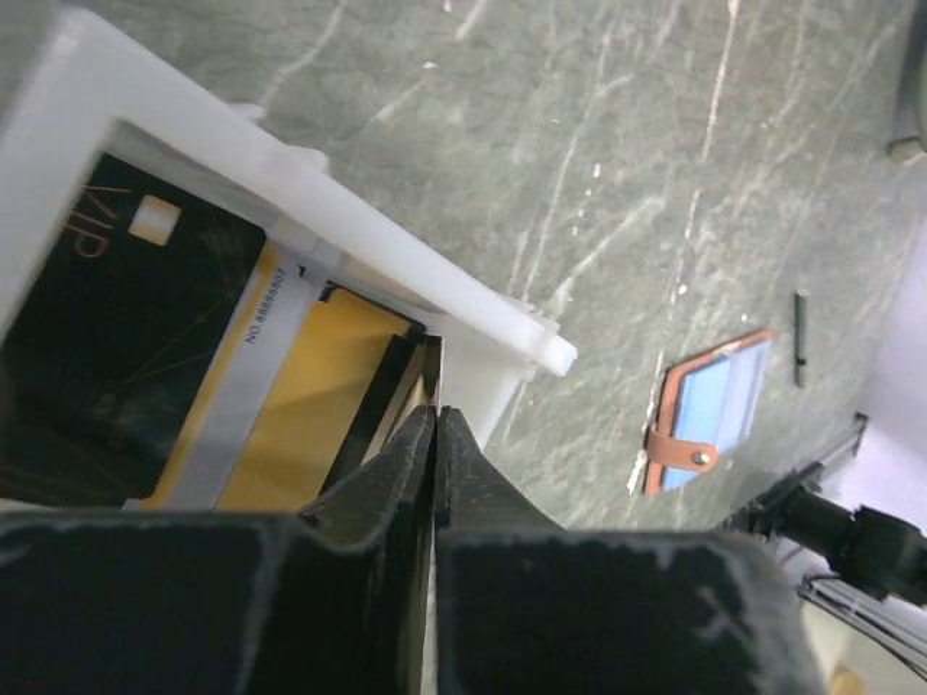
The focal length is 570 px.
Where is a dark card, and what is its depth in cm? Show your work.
Pixel: (116, 319)
Opposite edges: (42, 499), (181, 190)
Size in the image = sqrt((181 - 42)^2 + (499 - 190)^2) = 339 px
Physical size: about 9.1 cm
Distance from the camera = focal length * physical size / size in the image = 570 * 9.1 / 339 = 15.3 cm
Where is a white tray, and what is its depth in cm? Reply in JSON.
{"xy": [377, 239], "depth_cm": 12.5}
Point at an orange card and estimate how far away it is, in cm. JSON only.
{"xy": [312, 413], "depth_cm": 19.6}
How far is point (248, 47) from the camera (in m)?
0.160
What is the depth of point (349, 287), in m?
0.190
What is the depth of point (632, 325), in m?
0.340
